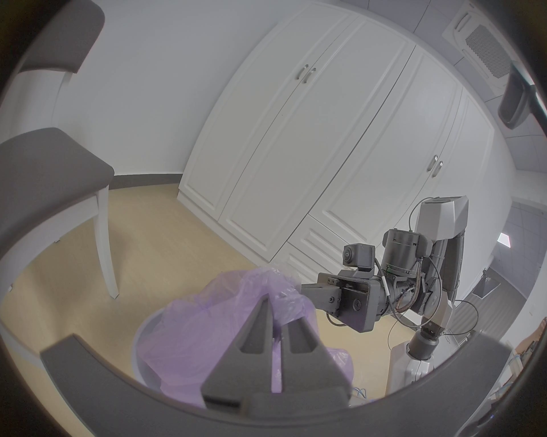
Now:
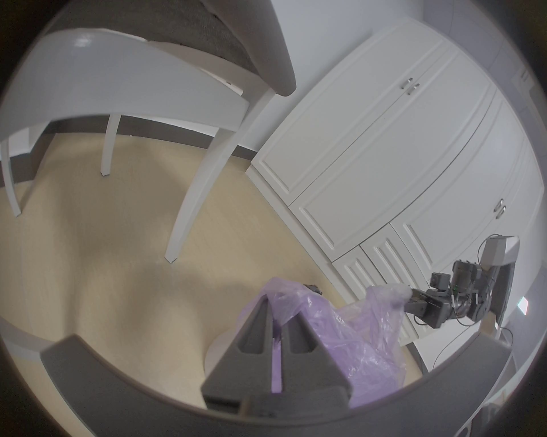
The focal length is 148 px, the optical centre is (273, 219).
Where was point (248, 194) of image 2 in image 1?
[179, 219]
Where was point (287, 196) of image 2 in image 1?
[214, 211]
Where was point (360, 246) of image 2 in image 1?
[288, 241]
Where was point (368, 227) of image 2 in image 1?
[290, 222]
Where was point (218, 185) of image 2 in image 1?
[149, 220]
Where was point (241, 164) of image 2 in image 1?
[172, 190]
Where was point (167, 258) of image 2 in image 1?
[111, 295]
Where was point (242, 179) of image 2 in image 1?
[174, 206]
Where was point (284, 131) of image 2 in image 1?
[198, 151]
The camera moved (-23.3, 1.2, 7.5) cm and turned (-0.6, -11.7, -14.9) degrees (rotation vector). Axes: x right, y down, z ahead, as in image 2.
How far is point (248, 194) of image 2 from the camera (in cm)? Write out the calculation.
Same point in image 1: (179, 219)
Lens distortion: too large to triangulate
Depth ≈ 82.7 cm
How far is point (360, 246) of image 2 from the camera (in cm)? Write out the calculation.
Same point in image 1: (288, 241)
Lens distortion: too large to triangulate
Depth ≈ 66.9 cm
